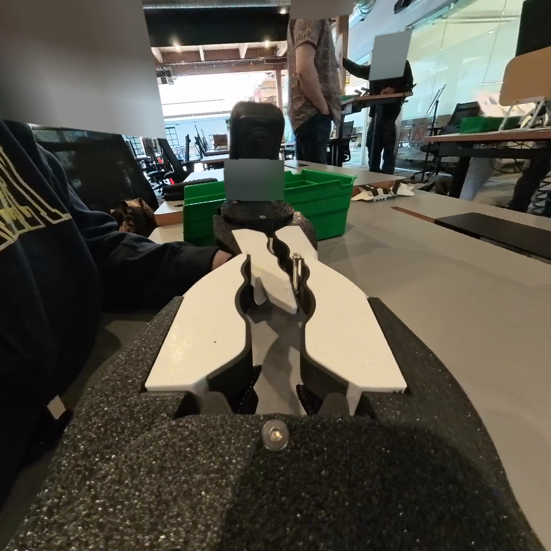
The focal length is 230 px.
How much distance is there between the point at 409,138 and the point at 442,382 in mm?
6134

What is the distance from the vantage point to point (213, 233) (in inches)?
14.04

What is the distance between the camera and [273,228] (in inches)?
8.70

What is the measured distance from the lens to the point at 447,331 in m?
0.217

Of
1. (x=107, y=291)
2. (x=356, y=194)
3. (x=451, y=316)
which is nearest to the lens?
(x=451, y=316)

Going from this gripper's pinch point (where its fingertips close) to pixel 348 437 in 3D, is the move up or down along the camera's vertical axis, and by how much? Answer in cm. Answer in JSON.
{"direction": "down", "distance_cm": 4.4}

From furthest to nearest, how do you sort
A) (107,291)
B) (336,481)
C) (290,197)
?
(290,197) → (107,291) → (336,481)

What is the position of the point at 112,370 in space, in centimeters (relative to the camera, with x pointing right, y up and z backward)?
(-4.6, -2.7, -6.5)

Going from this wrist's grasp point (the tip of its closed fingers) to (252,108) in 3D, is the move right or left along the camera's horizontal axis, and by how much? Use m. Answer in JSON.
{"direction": "left", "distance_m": 0.019}

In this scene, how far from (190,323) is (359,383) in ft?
0.186

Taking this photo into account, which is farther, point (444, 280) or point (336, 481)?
point (444, 280)

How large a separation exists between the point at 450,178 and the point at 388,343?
2897 mm

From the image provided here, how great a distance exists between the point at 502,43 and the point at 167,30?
4.926 metres

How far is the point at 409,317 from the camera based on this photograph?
23.8 cm

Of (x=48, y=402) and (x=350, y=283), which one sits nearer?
(x=350, y=283)

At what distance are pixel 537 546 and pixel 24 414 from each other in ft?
0.809

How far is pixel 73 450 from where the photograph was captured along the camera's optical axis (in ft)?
0.161

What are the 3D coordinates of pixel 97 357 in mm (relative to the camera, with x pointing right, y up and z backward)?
(-176, -81, -229)

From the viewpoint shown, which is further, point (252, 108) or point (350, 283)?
point (252, 108)

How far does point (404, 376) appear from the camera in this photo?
64 mm

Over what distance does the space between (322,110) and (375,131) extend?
1684 mm

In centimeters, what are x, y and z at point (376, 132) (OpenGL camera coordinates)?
(124.4, 176.5, -285.8)

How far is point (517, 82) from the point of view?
133.6 cm

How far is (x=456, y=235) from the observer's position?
39.6cm

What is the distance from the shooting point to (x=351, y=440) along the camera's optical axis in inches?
1.87

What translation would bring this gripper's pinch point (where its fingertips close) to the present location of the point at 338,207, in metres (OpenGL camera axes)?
(0.109, 0.108, -0.257)

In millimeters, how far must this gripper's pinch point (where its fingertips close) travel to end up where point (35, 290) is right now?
181
